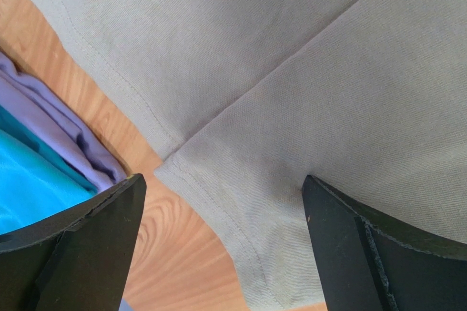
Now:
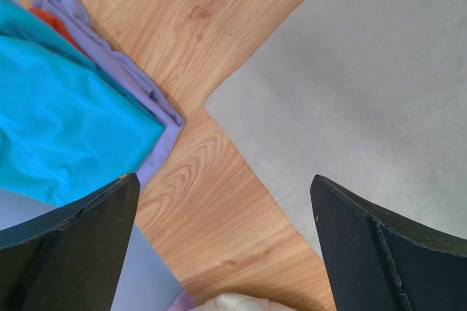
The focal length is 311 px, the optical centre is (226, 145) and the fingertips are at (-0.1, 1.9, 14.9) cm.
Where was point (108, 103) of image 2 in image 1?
[14, 161]
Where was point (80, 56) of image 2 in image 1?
out of view
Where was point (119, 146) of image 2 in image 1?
[44, 213]
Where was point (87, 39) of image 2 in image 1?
out of view
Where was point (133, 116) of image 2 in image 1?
[49, 180]
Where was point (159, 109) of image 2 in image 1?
[88, 165]
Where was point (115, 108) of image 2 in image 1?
[24, 168]
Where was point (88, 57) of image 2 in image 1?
out of view
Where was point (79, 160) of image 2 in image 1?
out of view
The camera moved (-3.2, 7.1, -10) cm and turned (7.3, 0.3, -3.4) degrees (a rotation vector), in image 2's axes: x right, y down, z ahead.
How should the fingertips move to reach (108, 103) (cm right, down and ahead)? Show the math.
Same point in image 1: (14, 161)
Lens distortion: small
With the camera's turn undone = (14, 161) rotated by (-7.3, -0.3, 3.4) degrees = (7, 188)
Parallax in x = 7 - 108 = -101 px
Pixels from centre = 7 - 226 = -219 px
Depth = (focal length * move right - pixels from centre * move ahead) / parallax = (311 * (-3.2) - (-219) * (-10)) / (-101) = (-995.2 - 2190) / (-101) = -3185.2 / (-101) = 31.5 cm
Right of the camera = (x - centre x) * depth / focal length = (108 - 226) * 31.5 / 311 = -12.0 cm
Down from the camera = (y - centre y) * depth / focal length = (103 - 145) * 31.5 / 311 = -4.3 cm
From the fingertips = (right, down, depth) - fingertips = (-12.0, -4.3, 31.5) - (-0.1, 1.9, 14.9) = (-11.9, -6.2, 16.6) cm
Would closing now pinch that exact spot? no
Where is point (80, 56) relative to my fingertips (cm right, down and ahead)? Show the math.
Same point in image 1: out of view, so can't triangulate
Estimated depth ~ 31.9 cm
Right of the camera = (x - centre x) * depth / focal length = (80 - 226) * 31.9 / 311 = -15.0 cm
Down from the camera = (y - centre y) * depth / focal length = (56 - 145) * 31.9 / 311 = -9.1 cm
From the fingertips = (right, down, depth) - fingertips = (-15.0, -9.1, 31.9) - (-0.1, 1.9, 14.9) = (-14.9, -11.0, 17.0) cm
Would closing now pinch that exact spot? no
